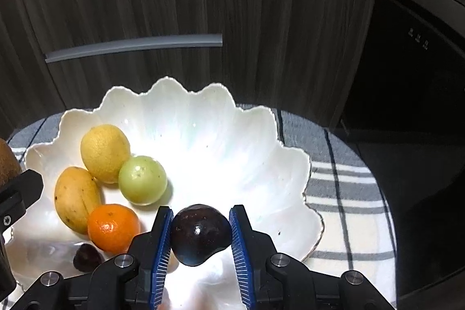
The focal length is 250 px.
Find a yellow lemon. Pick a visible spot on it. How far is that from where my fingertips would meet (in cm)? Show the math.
Where the fingertips would meet: pixel (202, 216), depth ≈ 12.9 cm
Yellow lemon: pixel (105, 152), depth ≈ 23.5 cm
Ahead = object depth − fingertip depth = 23.5 − 12.9 = 10.6 cm
Right of the fingertips ≈ -9.5 cm
Down from the fingertips ≈ -3.1 cm
Distance = √(ahead² + right² + down²) = √(10.6² + (-9.5)² + (-3.1)²) = 14.6 cm
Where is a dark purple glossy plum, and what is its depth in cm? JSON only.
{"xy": [200, 235], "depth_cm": 10.3}
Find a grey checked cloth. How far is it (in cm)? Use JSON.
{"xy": [343, 188], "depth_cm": 25.1}
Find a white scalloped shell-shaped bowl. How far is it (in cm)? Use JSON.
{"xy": [237, 127], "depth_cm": 25.9}
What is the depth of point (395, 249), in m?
0.194
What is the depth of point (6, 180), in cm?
10.3
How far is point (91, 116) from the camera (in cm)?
27.2
